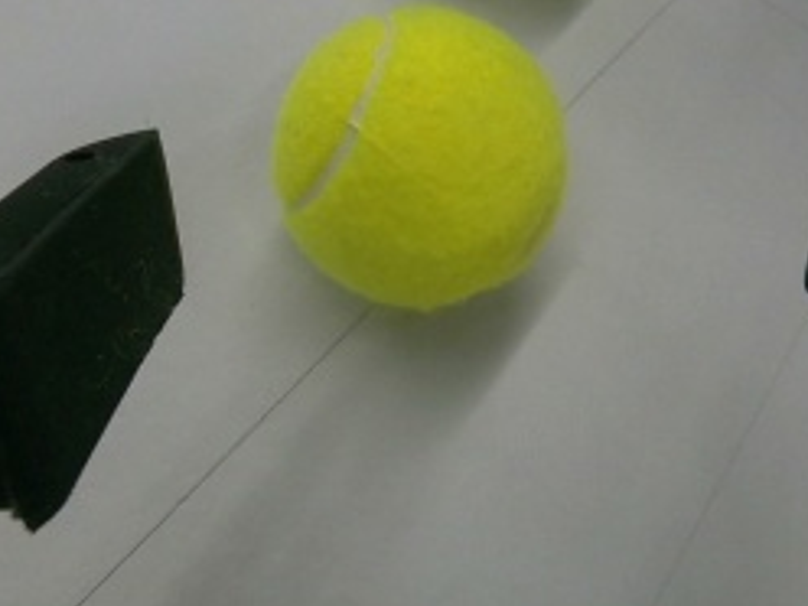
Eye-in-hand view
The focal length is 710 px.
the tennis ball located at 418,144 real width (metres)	0.061
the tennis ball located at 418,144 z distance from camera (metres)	0.130
